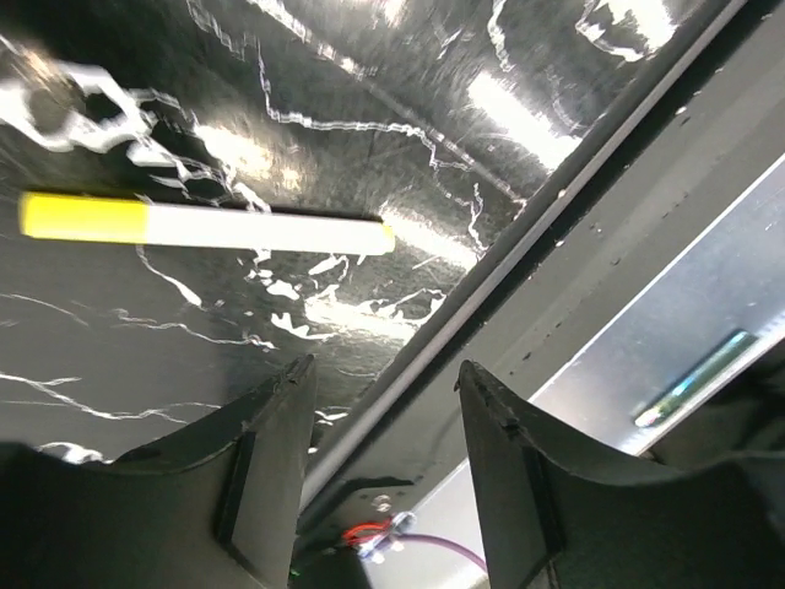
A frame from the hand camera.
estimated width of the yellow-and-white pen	13 mm.
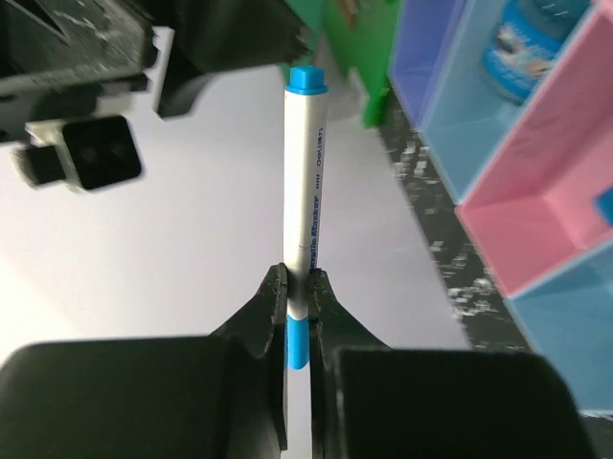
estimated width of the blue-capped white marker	12 mm.
